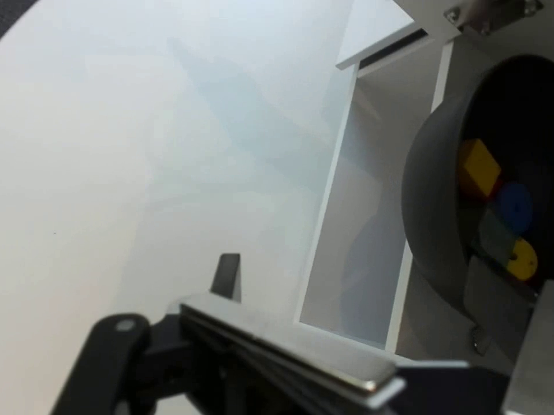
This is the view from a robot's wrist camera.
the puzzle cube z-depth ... not in frame
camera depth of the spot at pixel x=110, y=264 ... 36.2 centimetres
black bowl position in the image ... x=551, y=126
